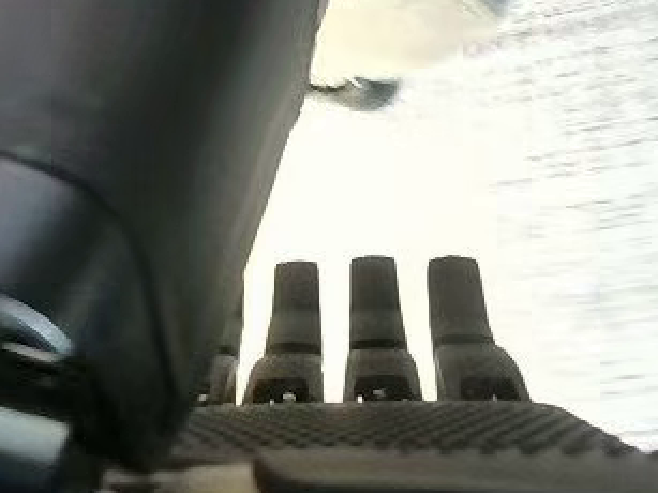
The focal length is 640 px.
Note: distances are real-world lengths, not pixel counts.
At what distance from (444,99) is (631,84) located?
14.8cm

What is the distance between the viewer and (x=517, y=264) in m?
0.58

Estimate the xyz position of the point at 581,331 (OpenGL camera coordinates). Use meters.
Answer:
(0.218, -0.073, -0.584)

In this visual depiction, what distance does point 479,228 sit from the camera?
0.58 m

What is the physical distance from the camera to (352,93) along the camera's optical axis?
56.7 centimetres

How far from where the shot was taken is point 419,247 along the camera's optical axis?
0.58 m

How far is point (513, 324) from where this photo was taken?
58.6 cm

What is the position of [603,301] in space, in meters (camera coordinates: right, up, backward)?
(0.234, -0.047, -0.580)

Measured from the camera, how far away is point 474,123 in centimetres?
56.6

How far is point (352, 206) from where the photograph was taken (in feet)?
1.90

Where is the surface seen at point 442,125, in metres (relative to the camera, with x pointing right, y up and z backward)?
(0.097, 0.105, -0.567)

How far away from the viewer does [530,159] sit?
568mm

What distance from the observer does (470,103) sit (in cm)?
56.4

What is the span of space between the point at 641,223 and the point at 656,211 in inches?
0.61
